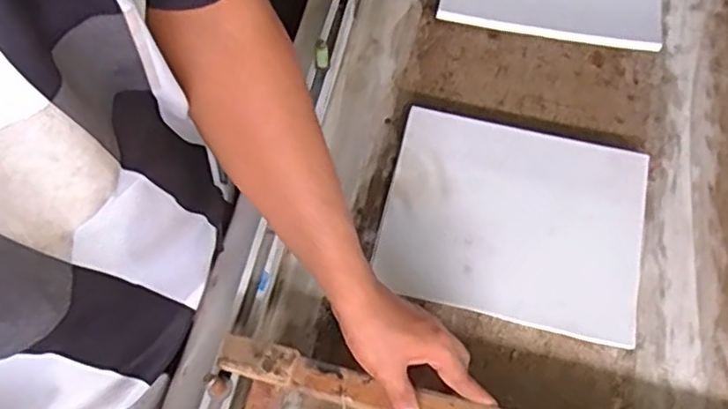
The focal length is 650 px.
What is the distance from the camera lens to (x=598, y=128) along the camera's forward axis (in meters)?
0.749

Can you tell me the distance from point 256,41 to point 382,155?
0.309 meters

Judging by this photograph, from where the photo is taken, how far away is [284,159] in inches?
19.19

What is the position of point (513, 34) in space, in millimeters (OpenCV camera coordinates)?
(181, -206, 789)

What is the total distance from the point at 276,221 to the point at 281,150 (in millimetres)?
64

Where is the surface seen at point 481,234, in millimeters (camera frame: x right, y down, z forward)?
(123, 31, 679)

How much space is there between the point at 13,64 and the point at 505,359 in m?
0.511

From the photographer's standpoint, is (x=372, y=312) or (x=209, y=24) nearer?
(x=209, y=24)

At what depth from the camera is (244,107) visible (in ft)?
1.521

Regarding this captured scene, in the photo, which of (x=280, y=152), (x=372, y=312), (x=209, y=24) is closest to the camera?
(x=209, y=24)

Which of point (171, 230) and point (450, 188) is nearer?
point (171, 230)

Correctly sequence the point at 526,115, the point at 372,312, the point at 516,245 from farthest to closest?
the point at 526,115 → the point at 516,245 → the point at 372,312

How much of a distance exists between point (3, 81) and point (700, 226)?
2.190 ft

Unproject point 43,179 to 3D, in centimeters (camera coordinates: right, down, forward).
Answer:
(-16.5, -1.3, 33.5)

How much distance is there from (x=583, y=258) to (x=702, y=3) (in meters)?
0.399

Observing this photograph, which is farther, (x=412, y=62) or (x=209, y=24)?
(x=412, y=62)

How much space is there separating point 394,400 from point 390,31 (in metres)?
0.450

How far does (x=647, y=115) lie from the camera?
2.460ft

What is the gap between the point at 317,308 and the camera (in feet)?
2.181

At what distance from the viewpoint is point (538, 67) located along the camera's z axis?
0.784m

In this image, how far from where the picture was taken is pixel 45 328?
0.346m

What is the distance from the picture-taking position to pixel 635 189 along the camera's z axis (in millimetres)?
681

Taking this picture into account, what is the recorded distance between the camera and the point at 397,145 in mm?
737
